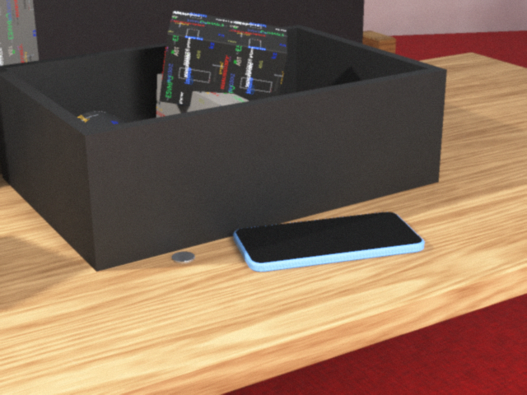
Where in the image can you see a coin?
(183, 257)

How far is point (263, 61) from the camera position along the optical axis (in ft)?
2.98

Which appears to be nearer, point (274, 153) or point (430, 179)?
point (274, 153)

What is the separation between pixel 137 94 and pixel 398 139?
0.30 meters

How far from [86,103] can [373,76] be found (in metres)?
0.31

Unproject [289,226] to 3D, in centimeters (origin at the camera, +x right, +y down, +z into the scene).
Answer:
(2.4, 2.6, 82.0)

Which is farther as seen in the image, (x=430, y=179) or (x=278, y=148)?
(x=430, y=179)

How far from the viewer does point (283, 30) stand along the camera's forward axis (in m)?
0.95

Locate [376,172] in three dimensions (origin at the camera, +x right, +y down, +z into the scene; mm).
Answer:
(112, -25, 891)

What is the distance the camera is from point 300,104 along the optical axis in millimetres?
814

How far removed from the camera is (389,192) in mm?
909

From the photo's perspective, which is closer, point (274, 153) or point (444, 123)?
point (274, 153)

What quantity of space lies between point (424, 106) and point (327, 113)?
119 mm

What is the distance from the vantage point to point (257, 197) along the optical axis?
82.2 centimetres

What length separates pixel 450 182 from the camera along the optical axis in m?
0.94

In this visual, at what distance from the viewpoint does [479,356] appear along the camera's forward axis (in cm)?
175.0

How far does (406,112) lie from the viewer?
0.89m

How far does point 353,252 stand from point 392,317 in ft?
0.28
